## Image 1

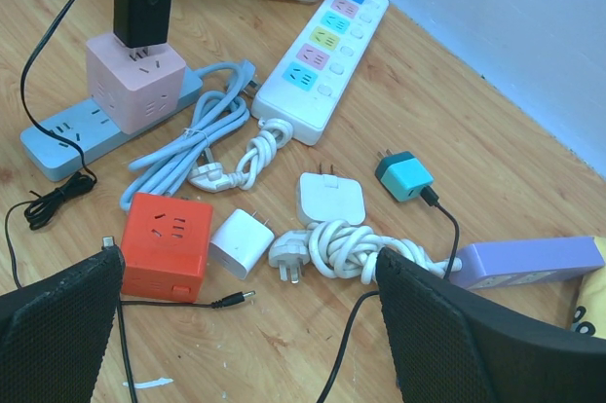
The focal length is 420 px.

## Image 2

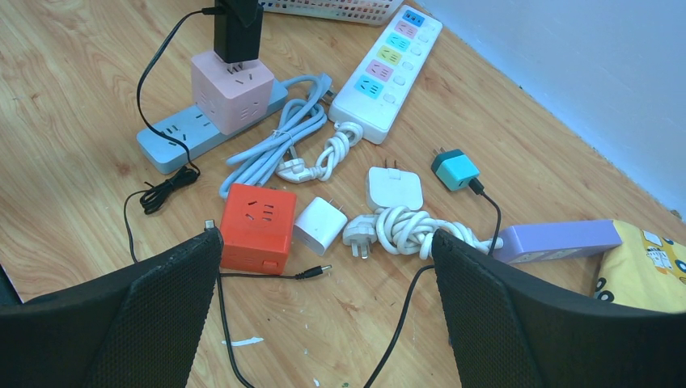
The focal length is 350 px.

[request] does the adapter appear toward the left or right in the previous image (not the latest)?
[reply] left
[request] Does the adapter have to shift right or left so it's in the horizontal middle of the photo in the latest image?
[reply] right
